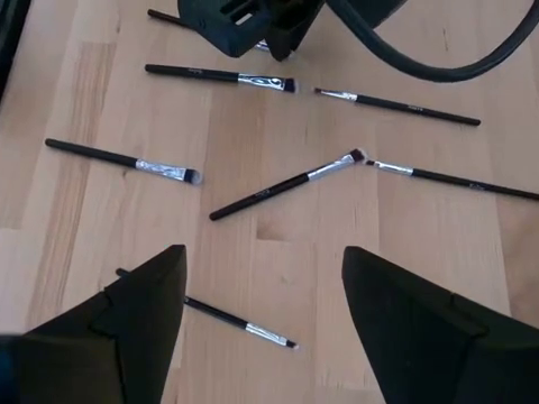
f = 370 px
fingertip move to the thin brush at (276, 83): Right by 1 in; up by 2 in; forward by 9 in
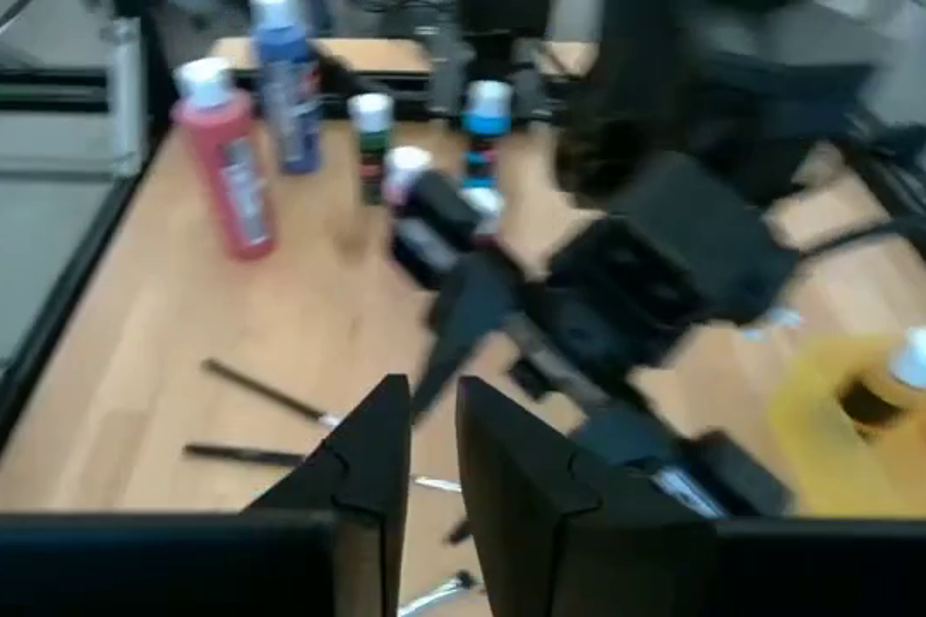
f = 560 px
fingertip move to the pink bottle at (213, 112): Left by 5 in; up by 2 in; forward by 12 in
